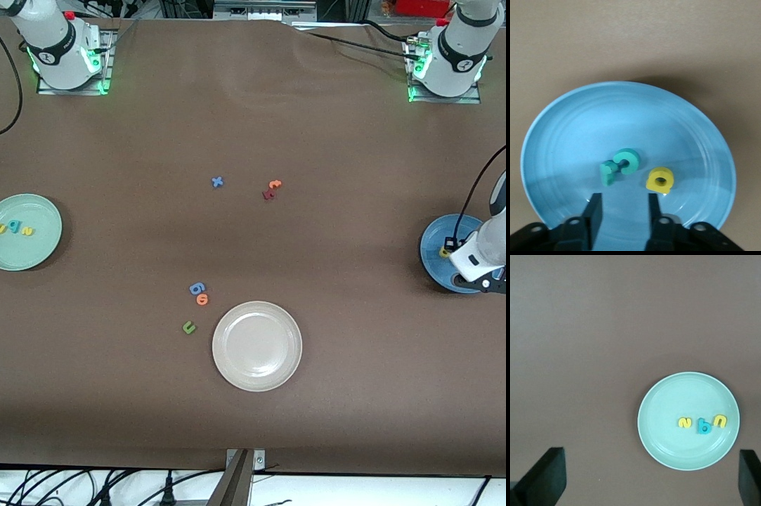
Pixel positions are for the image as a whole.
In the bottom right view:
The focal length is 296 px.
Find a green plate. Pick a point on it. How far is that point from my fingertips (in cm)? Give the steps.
Where the fingertips would meet: pixel (654, 456), depth ≈ 16.4 cm
Green plate: pixel (672, 446), depth ≈ 59.3 cm
Ahead = object depth − fingertip depth = 59.3 − 16.4 = 42.9 cm
Right of the fingertips ≈ 0.8 cm
Down from the fingertips ≈ 13.8 cm
Distance = √(ahead² + right² + down²) = √(42.9² + 0.8² + 13.8²) = 45.1 cm
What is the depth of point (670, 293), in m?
0.57
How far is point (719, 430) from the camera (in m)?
0.59
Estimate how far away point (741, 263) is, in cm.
57.0
